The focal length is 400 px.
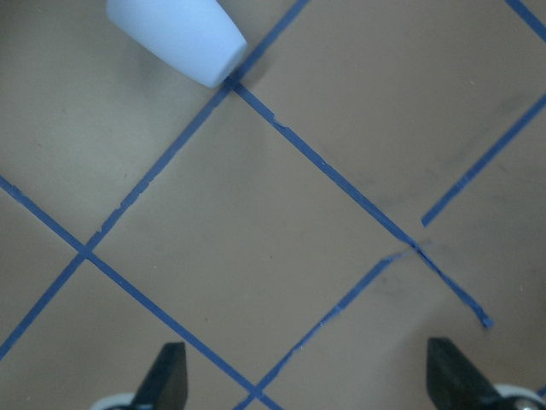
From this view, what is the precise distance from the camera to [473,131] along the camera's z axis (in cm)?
39.6

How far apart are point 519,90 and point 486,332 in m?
0.25

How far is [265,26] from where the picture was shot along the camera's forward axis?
0.39 metres

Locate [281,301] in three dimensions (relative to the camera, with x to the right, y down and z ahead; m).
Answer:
(0.008, 0.103, 0.428)

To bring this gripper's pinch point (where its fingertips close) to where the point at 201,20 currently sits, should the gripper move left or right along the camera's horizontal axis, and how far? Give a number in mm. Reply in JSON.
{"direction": "left", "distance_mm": 72}

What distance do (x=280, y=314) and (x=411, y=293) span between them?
142mm

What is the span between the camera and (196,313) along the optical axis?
0.43 meters

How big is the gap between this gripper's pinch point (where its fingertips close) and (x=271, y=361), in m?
0.30

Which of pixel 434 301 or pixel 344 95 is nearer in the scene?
pixel 344 95

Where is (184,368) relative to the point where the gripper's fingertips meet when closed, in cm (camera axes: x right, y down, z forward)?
(-4.4, 0.1, -1.8)

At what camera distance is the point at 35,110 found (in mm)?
404

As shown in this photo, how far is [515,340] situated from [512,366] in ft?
0.10

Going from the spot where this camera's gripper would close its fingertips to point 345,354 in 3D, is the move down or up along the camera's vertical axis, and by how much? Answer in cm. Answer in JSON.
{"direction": "down", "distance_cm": 10.4}

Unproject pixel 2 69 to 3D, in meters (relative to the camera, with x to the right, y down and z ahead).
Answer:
(-0.275, -0.138, 0.398)

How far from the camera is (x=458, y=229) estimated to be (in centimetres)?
41.1

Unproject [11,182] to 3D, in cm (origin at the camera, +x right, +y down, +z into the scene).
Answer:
(-27.6, -2.5, 41.5)

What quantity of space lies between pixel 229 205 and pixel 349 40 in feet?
0.67

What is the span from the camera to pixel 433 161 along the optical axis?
401mm

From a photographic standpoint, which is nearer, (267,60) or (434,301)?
(267,60)

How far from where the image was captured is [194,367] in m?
0.44

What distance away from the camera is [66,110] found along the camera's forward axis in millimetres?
403

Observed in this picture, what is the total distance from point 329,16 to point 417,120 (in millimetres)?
134

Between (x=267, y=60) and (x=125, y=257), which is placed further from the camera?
(x=125, y=257)

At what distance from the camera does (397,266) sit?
0.42m

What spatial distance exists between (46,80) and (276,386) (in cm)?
40.5
